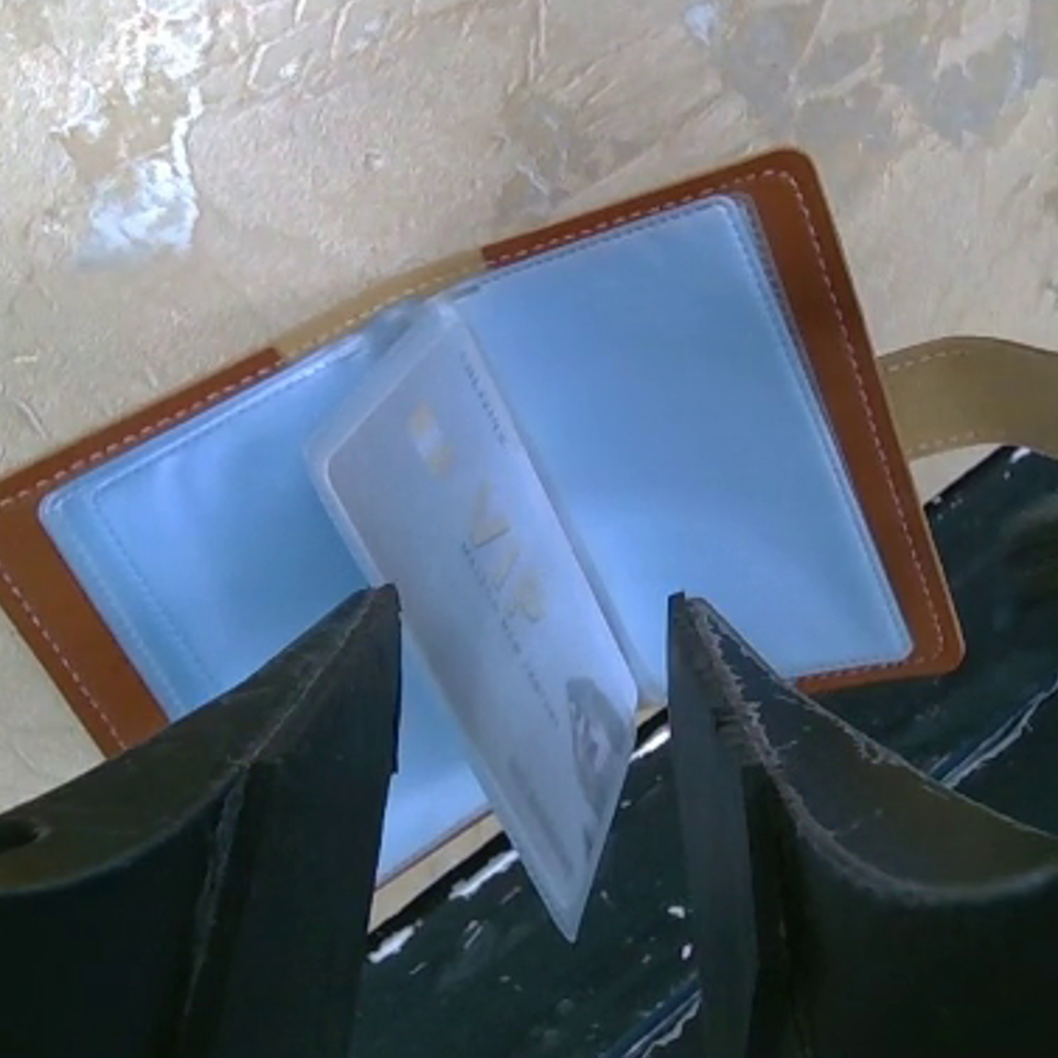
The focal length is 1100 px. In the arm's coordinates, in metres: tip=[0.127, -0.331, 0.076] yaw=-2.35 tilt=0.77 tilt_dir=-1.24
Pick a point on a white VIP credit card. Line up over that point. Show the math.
White VIP credit card: pixel (433, 492)
Spot straight below the gripper: (476, 568)
Error right in the image: about -0.006 m
Error up in the image: about 0.012 m
Image right, in the arm's axes = (cos(yaw), sin(yaw)) = (cos(-2.35), sin(-2.35)) = (-0.703, -0.711)
Image up, in the arm's axes = (-sin(yaw), cos(yaw)) = (0.711, -0.703)
Move = error right * image right + error up * image up = -0.006 * (-0.703, -0.711) + 0.012 * (0.711, -0.703) = (0.013, -0.004) m
Target = tip + move = (0.127, -0.331) + (0.013, -0.004) = (0.140, -0.335) m
Length of the move = sqrt(0.013^2 + (-0.004)^2) = 0.014 m
Lined up before the move (within 0.02 m)? 0.014 < 0.02, so yes
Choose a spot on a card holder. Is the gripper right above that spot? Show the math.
Card holder: pixel (674, 346)
Spot straight below the gripper: (476, 568)
Error right in the image: about 0.037 m
Error up in the image: about 0.032 m
Image right, in the arm's axes = (cos(yaw), sin(yaw)) = (cos(-2.35), sin(-2.35)) = (-0.703, -0.711)
Image up, in the arm's axes = (-sin(yaw), cos(yaw)) = (0.711, -0.703)
Move = error right * image right + error up * image up = 0.037 * (-0.703, -0.711) + 0.032 * (0.711, -0.703) = (-0.003, -0.049) m
Target = tip + move = (0.127, -0.331) + (-0.003, -0.049) = (0.124, -0.380) m
Length of the move = sqrt((-0.003)^2 + (-0.049)^2) = 0.049 m
Lined up (within 0.02 m)? 0.049 >= 0.02, so no
